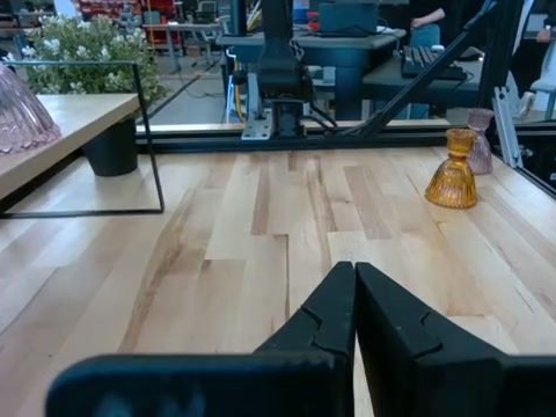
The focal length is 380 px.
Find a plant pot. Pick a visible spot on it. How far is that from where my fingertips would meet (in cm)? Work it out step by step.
Where the fingertips would meet: pixel (355, 277), depth ≈ 11.0 cm
Plant pot: pixel (110, 151), depth ≈ 55.4 cm
Forward = object depth - fingertip depth = 55.4 - 11.0 = 44.4 cm
Right of the fingertips ≈ -32.2 cm
Down from the fingertips ≈ -11.0 cm
Straight-line distance = √(forward² + right² + down²) = √(44.4² + (-32.2)² + (-11.0)²) = 55.9 cm
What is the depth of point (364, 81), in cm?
97.6
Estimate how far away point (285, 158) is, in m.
0.641
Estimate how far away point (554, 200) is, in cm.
50.4
